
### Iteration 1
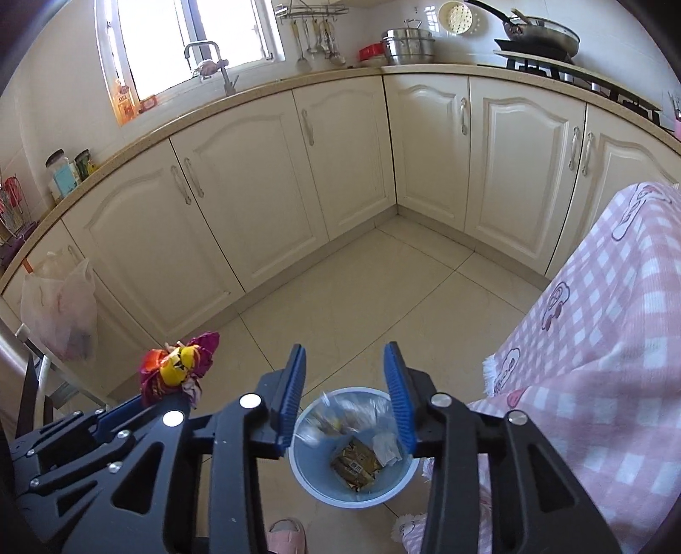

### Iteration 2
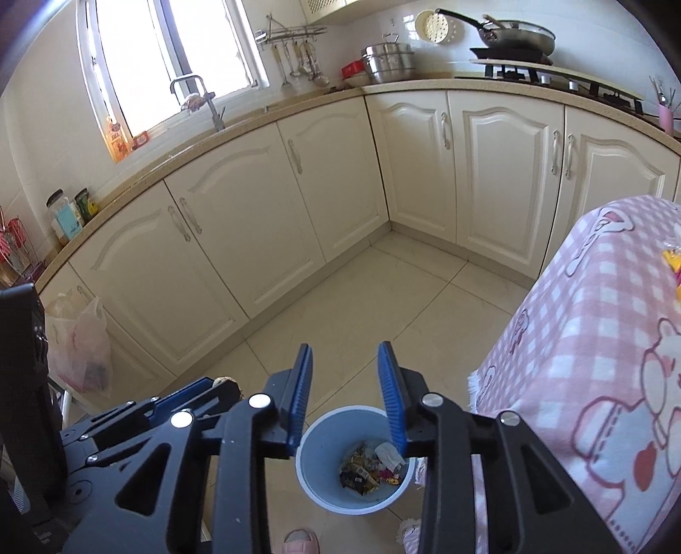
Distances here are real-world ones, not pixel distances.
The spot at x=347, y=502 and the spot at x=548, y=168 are 106.4cm apart.
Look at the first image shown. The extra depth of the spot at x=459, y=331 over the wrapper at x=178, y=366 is 70.5cm.
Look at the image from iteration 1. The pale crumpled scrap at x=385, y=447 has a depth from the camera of 56.4cm.
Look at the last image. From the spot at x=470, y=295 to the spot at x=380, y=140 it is 77.6cm.
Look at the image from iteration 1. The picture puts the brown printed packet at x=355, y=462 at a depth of 55.2cm.
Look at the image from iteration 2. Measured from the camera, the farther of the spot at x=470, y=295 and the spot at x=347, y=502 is the spot at x=470, y=295.
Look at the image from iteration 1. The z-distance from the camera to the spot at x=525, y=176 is 66.7cm.
